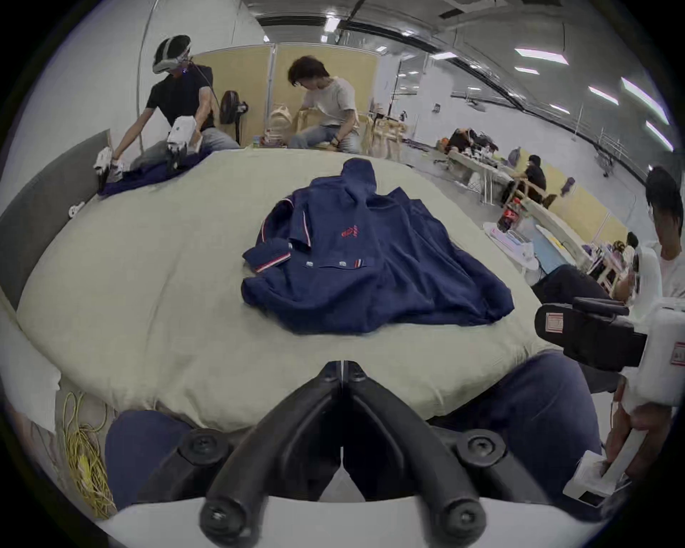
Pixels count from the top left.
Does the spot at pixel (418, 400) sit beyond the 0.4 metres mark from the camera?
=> no
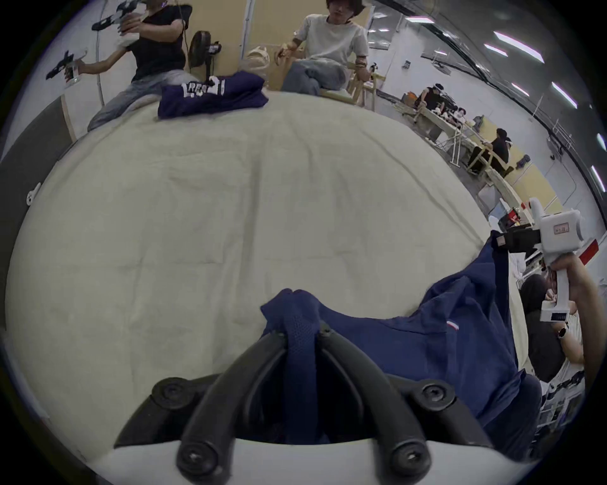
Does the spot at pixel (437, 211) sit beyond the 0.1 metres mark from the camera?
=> yes
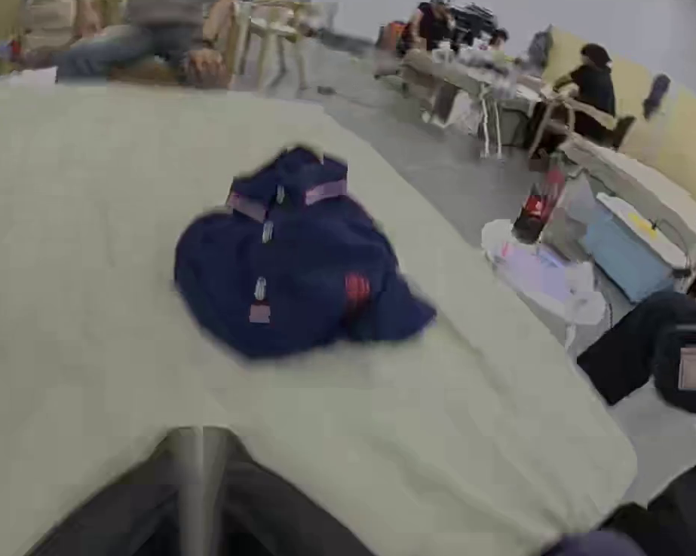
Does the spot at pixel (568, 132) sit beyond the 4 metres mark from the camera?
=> no
